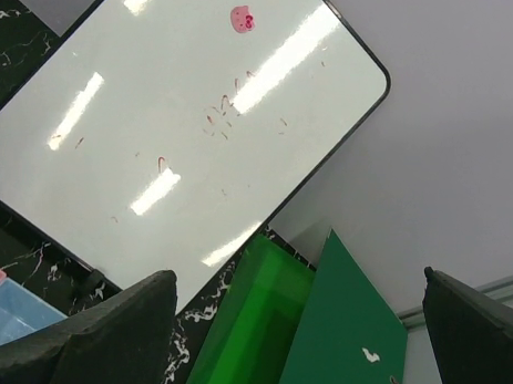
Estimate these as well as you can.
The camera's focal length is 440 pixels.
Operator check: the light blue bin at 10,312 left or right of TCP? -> Left
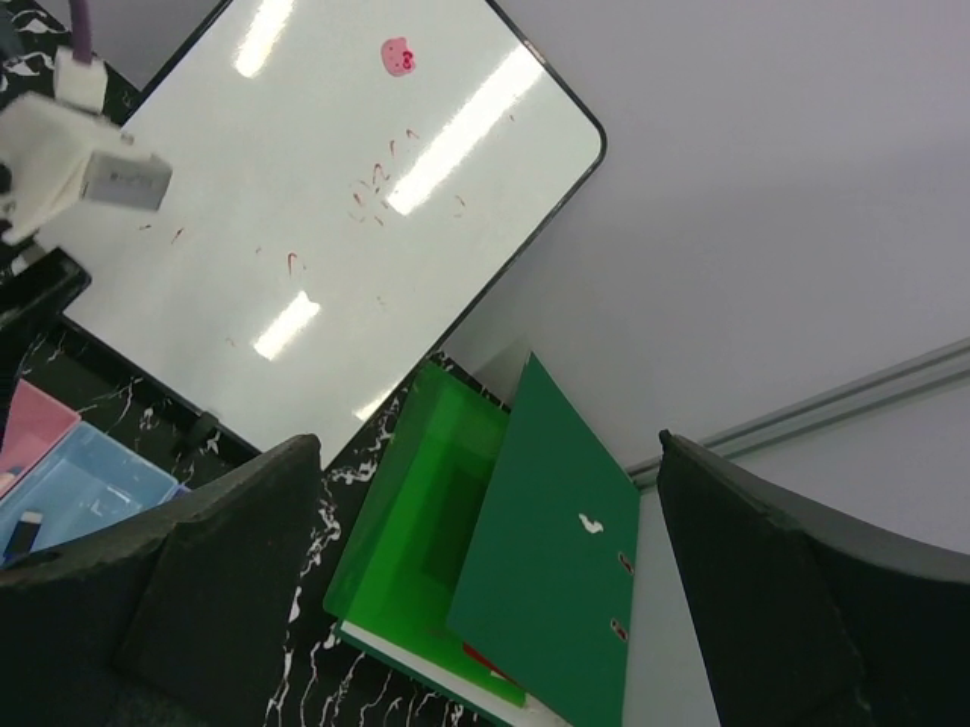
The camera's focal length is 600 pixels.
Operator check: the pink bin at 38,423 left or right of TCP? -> Left
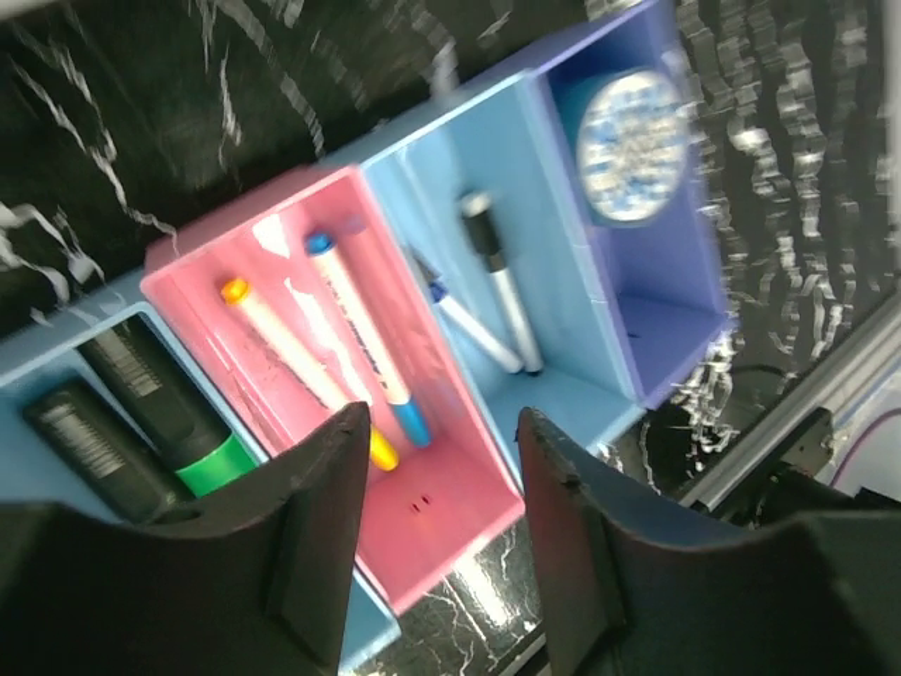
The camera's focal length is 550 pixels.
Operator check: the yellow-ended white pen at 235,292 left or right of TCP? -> Left
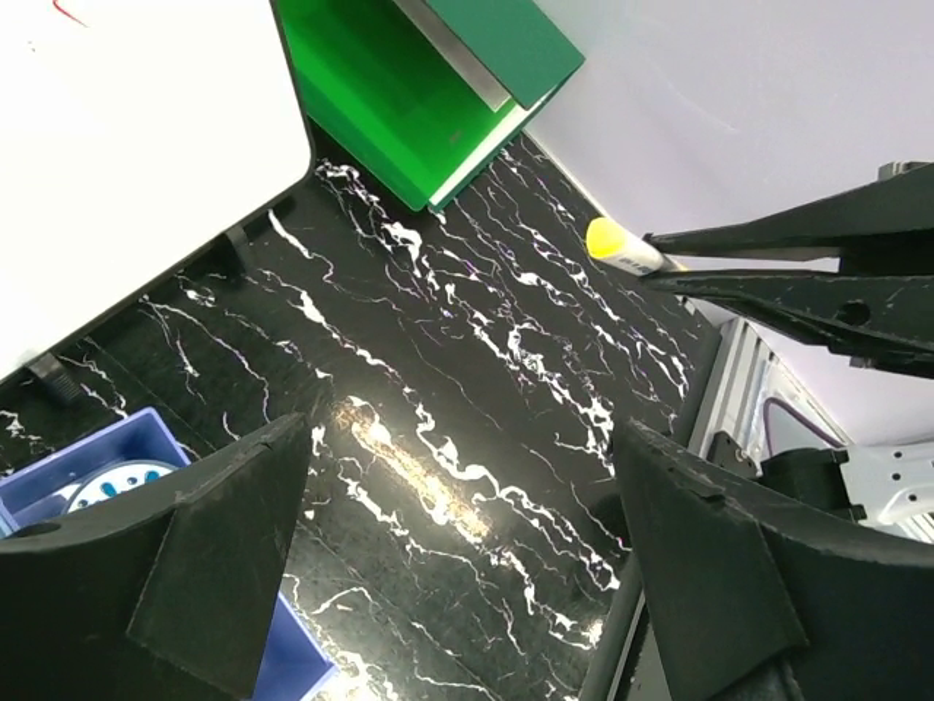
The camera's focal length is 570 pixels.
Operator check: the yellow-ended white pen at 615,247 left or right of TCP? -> Right
